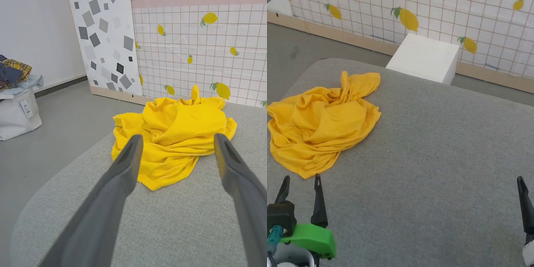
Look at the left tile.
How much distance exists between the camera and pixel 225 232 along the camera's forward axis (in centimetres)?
19.6

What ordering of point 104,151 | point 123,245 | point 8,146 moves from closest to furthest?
1. point 123,245
2. point 104,151
3. point 8,146

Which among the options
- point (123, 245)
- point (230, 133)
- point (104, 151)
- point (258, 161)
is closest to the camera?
point (123, 245)

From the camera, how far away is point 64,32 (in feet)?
5.67

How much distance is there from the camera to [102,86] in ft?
4.98

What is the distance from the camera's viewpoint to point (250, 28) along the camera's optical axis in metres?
0.71

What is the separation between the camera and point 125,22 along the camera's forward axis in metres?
1.09

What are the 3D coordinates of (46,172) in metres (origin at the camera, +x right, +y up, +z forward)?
(-0.407, -0.184, 0.965)

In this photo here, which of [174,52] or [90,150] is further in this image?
[174,52]

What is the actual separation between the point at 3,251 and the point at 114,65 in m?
1.13

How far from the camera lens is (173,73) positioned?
106.8 cm

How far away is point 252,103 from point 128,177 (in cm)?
100.3

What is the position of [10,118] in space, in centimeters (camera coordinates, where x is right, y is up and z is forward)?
(-71.0, 8.9, 120.2)

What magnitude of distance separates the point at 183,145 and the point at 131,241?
0.15m

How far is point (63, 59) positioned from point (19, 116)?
2.758ft

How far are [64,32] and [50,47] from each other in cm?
19.8

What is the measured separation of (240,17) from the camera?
28.11 inches

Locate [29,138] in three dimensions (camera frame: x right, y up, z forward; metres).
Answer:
(-0.630, -0.030, 1.251)

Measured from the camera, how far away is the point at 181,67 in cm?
101.8

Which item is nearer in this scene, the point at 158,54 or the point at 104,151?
the point at 104,151

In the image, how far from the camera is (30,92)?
49.19 inches

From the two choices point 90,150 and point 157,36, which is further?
point 157,36

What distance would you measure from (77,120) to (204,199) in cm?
123.2
